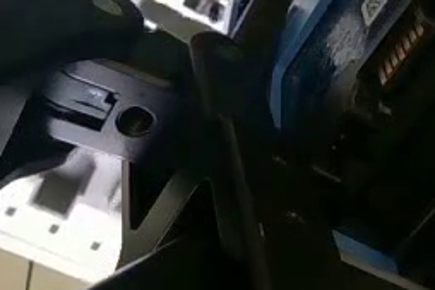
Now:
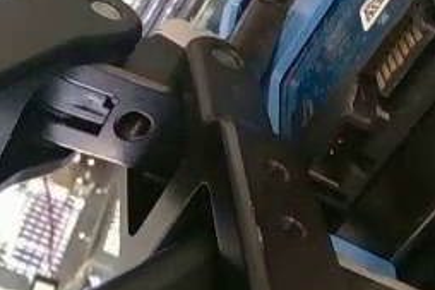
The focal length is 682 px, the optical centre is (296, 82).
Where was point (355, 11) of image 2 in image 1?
moved
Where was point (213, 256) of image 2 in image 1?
on the gripper
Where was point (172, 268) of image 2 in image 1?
on the gripper
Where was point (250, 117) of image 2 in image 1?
on the gripper
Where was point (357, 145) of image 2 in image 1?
moved
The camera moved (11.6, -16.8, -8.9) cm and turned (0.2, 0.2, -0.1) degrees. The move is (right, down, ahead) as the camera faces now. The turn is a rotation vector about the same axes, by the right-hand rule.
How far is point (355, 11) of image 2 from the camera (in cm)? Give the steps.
Match in image 1: it moved, so can't triangulate
Estimated depth ~ 11.7 cm
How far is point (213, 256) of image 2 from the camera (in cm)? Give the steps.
Match in image 1: it moves with the camera, so can't triangulate
Estimated depth ~ 8.3 cm
